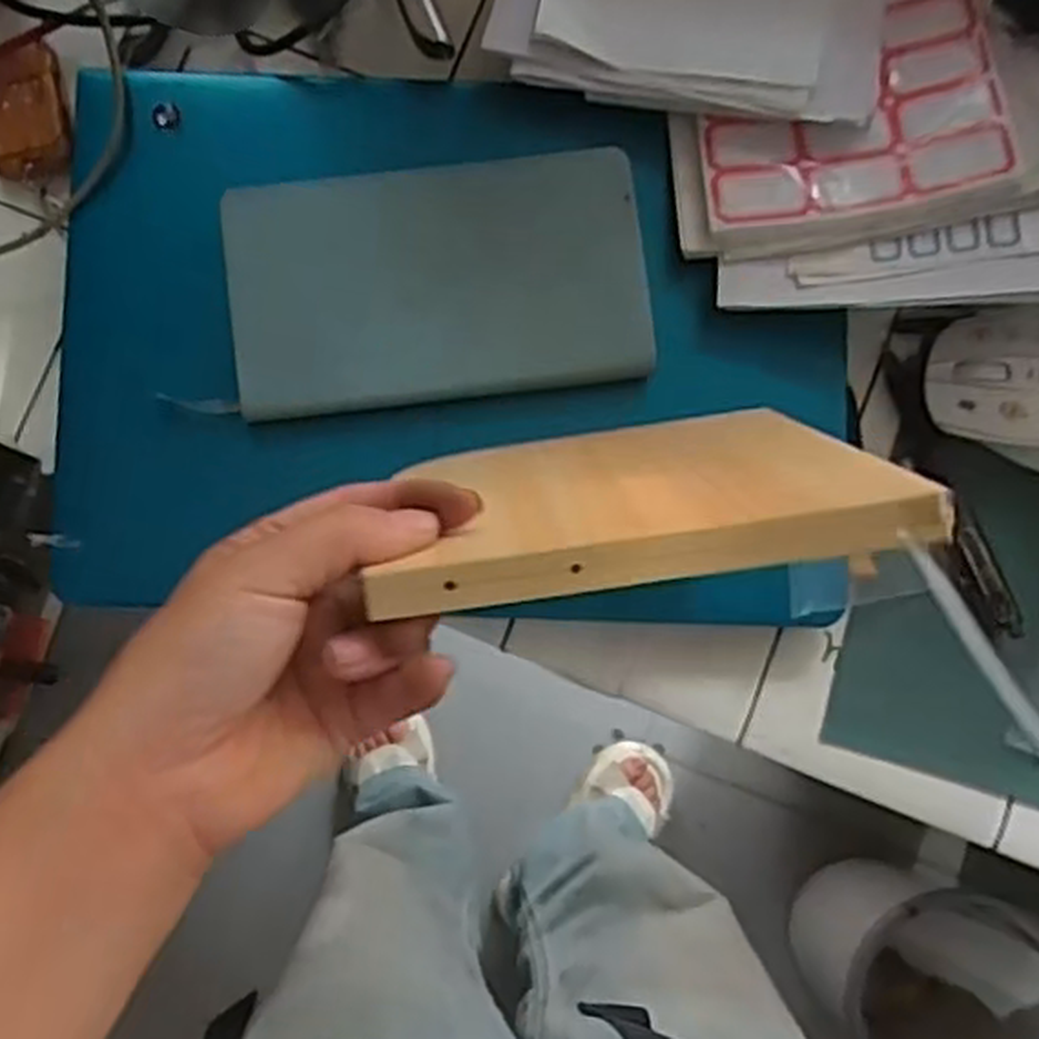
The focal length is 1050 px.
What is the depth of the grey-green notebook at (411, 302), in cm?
43.4
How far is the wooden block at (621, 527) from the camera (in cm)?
32.8
